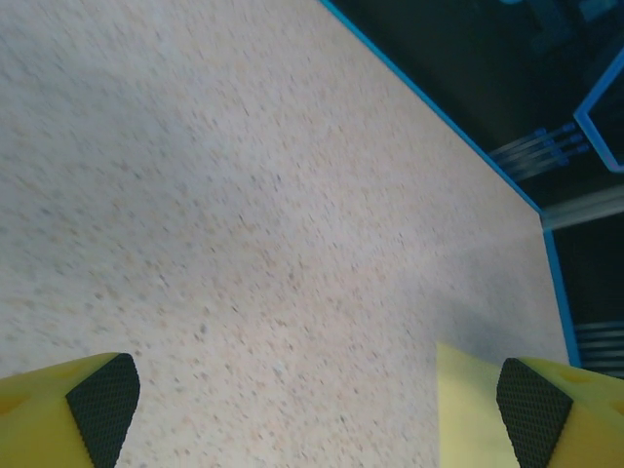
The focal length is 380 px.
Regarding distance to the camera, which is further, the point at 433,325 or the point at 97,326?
the point at 433,325

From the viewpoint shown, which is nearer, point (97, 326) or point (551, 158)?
point (97, 326)

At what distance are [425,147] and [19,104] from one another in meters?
0.46

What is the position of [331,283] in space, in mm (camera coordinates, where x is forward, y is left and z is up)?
(330, -17, -43)

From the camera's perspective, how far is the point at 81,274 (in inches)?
8.04

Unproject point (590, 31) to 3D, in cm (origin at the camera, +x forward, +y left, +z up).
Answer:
(50.8, -37.6, 27.3)

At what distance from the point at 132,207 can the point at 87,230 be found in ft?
0.10

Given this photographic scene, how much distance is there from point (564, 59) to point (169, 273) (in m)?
0.62

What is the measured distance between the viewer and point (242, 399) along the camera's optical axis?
0.805 feet

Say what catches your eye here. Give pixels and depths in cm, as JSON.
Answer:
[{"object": "sheet", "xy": [466, 409], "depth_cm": 41.5}]

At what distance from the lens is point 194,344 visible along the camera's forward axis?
0.23 metres

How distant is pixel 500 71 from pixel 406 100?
16.6 centimetres

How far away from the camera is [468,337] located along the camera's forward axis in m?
0.46

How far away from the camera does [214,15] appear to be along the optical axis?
33.1 cm

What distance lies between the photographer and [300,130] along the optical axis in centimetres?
36.3

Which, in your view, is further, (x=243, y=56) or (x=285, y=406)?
(x=243, y=56)

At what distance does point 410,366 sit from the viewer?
372mm

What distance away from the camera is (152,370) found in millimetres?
214
